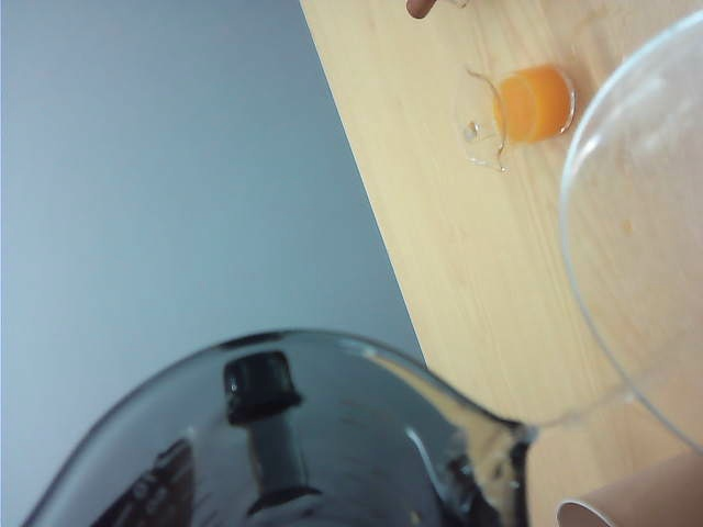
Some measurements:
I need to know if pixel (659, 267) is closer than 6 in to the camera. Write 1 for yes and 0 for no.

0

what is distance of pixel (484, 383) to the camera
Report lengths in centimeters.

58.1 cm.

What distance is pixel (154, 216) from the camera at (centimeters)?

65.1 cm.

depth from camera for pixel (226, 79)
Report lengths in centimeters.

69.9 cm.

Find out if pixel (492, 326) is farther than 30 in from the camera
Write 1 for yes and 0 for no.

0

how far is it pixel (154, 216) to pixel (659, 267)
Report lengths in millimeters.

571 mm.

